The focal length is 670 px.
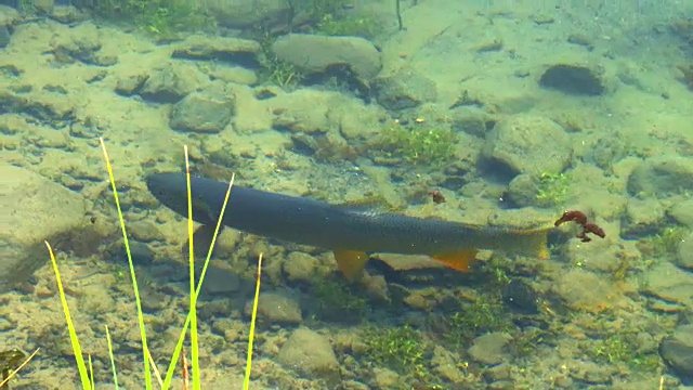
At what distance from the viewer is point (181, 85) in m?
8.81

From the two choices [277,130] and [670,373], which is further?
[277,130]

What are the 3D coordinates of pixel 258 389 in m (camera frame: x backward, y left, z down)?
(-5.09, 0.67, 1.48)

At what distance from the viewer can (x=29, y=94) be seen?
8.48 m

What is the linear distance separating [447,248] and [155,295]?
2.56m

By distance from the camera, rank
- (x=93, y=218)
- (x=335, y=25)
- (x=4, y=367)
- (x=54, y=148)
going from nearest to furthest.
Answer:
(x=4, y=367) < (x=93, y=218) < (x=54, y=148) < (x=335, y=25)

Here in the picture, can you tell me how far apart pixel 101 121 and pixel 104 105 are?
0.42 meters

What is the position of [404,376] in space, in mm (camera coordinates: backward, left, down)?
(-5273, -456, 1428)

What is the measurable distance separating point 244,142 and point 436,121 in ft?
8.20

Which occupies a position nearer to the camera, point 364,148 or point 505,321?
point 505,321

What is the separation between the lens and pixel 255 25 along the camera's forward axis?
1066cm

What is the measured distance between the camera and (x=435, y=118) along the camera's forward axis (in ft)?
28.7

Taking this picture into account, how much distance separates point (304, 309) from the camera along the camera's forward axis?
587 cm

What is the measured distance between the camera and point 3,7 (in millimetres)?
10203

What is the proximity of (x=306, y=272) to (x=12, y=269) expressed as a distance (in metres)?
2.45

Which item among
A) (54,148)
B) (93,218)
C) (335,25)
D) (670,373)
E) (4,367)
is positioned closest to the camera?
(4,367)

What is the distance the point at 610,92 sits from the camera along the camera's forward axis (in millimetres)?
9555

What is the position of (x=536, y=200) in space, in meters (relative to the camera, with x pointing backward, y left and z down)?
(-7.23, -2.05, 0.06)

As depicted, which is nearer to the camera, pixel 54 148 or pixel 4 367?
pixel 4 367

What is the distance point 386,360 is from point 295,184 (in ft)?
8.78

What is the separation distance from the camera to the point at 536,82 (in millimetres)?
9750

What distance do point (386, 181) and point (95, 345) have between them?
3609 mm

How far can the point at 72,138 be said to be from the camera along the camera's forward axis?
7.82 m
